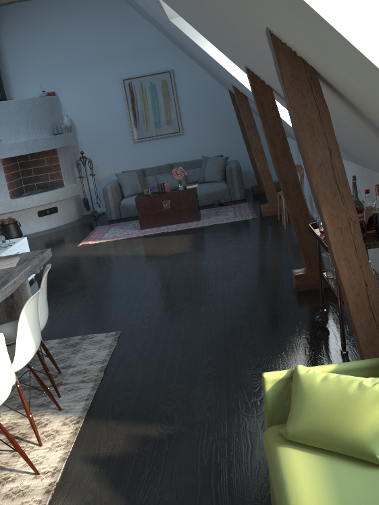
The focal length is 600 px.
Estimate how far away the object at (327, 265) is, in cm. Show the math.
Edges: (325, 251), (331, 278)
True size ≈ 17.4 cm
Apparent size = √((331 - 325)² + (278 - 251)²) = 28 px
Depth = focal length · true size / apparent size = 600 · 17.4 / 28 = 372.9 cm
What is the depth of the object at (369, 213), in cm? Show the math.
Edges: (367, 188), (370, 232)
True size ≈ 26.0 cm
Apparent size = √((370 - 367)² + (232 - 188)²) = 44 px
Depth = focal length · true size / apparent size = 600 · 26.0 / 44 = 354.5 cm
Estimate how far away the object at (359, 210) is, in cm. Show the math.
Edges: (352, 178), (365, 232)
True size ≈ 32.6 cm
Apparent size = √((365 - 352)² + (232 - 178)²) = 56 px
Depth = focal length · true size / apparent size = 600 · 32.6 / 56 = 349.3 cm
